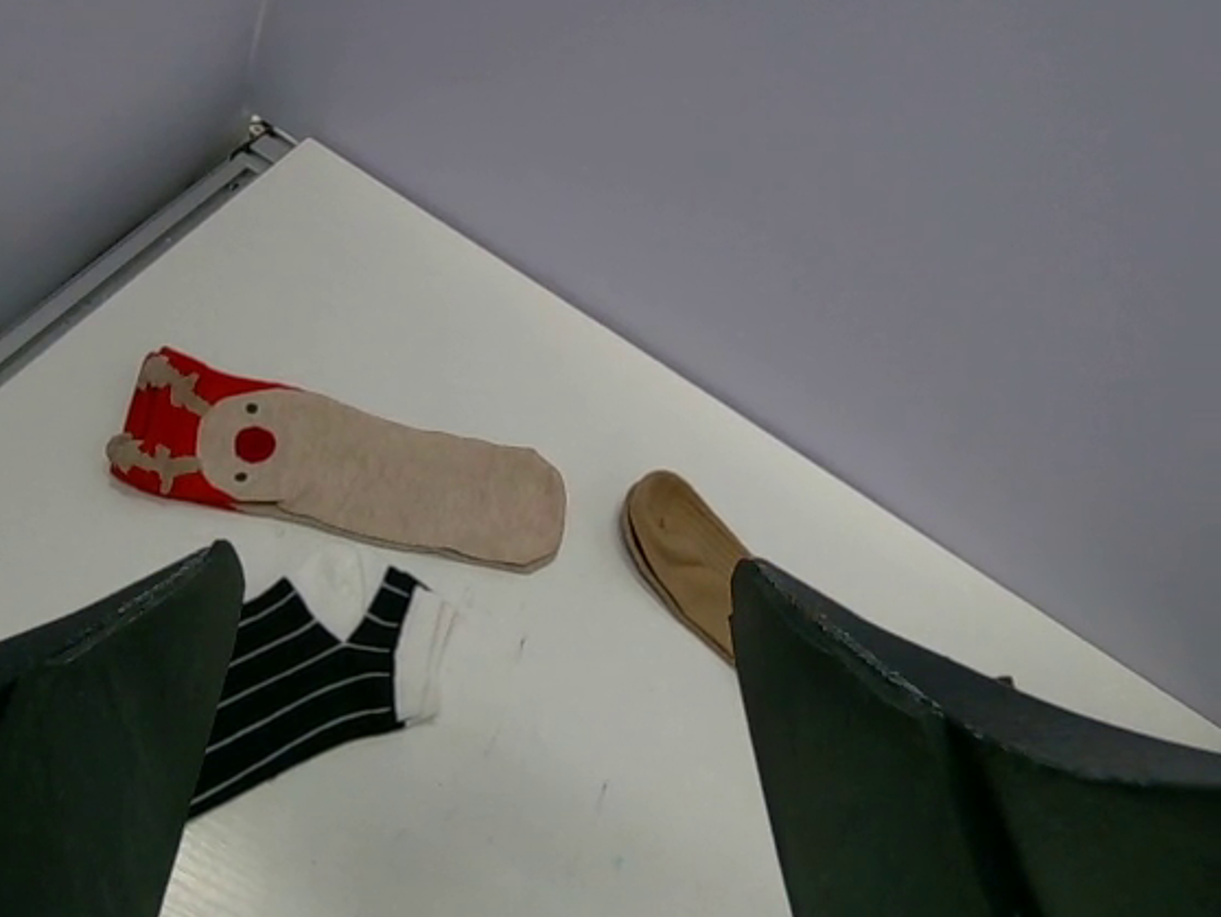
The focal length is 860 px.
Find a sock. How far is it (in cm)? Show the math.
Location: (217, 438)
Edges: (128, 412), (560, 532)
Size in the image = √((560 - 128)² + (532 - 412)²) = 448 px
Physical size ≈ 24.2 cm
Distance = focal length · physical size / size in the image = 860 · 24.2 / 448 = 46.5 cm
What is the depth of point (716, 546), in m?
0.544
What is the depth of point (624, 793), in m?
0.445
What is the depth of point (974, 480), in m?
0.609
